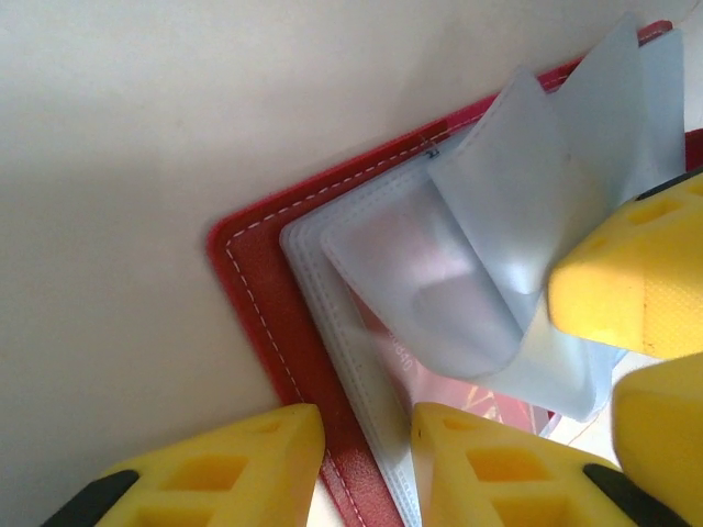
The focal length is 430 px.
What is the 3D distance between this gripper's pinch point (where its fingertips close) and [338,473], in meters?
0.012

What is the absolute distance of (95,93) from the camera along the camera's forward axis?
0.203 ft

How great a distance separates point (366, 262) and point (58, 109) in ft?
0.184

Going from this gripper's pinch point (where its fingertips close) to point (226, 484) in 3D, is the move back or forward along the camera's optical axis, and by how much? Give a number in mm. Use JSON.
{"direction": "back", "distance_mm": 25}

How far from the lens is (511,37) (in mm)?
106

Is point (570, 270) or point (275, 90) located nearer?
point (275, 90)

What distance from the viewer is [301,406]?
0.087 metres

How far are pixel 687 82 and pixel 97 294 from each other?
0.203 m

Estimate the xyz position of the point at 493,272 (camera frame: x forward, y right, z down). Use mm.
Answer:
(102, 34, 2)

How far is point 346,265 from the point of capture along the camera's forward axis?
0.085m

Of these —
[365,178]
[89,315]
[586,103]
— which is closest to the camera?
[89,315]

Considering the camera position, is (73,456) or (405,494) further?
(405,494)

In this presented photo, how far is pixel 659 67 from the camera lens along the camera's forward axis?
0.139m

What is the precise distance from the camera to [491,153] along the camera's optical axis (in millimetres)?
100

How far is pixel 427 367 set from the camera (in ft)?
0.320

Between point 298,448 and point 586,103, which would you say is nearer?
point 298,448

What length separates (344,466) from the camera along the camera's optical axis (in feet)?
0.311

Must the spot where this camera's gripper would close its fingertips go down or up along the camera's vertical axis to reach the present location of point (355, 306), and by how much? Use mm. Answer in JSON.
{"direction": "up", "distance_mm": 26}

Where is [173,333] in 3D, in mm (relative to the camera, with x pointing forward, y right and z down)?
(73, -31, 12)

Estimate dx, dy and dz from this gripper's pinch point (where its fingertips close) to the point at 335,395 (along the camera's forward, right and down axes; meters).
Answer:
(-0.003, -0.005, -0.007)

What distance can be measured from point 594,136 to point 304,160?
0.092 m

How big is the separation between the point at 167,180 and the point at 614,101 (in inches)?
5.01

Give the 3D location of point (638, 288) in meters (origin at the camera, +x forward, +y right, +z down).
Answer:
(0.092, 0.062, 0.005)

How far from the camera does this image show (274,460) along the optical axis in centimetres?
6.6

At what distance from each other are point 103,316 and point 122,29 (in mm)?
43

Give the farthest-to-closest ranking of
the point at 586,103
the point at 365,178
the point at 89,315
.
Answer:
1. the point at 586,103
2. the point at 365,178
3. the point at 89,315

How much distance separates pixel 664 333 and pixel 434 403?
5.2 cm
